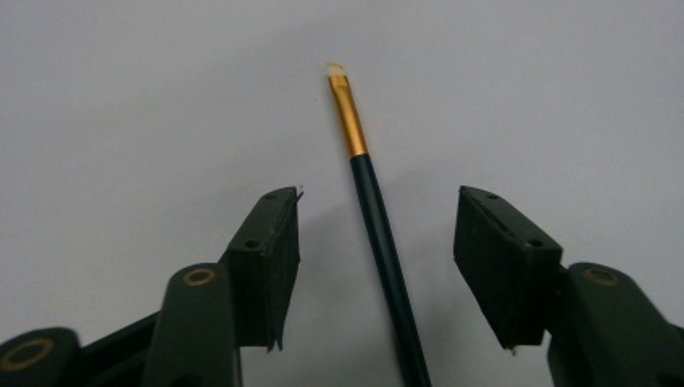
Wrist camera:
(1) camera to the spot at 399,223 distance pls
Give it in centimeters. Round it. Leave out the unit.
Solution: 12
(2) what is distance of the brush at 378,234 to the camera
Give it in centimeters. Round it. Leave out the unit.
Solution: 12
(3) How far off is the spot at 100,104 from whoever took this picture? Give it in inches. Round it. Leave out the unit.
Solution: 5
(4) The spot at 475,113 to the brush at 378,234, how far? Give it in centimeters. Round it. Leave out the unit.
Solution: 6
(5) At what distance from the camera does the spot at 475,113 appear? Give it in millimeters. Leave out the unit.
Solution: 134
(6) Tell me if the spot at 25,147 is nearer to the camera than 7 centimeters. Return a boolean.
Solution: false
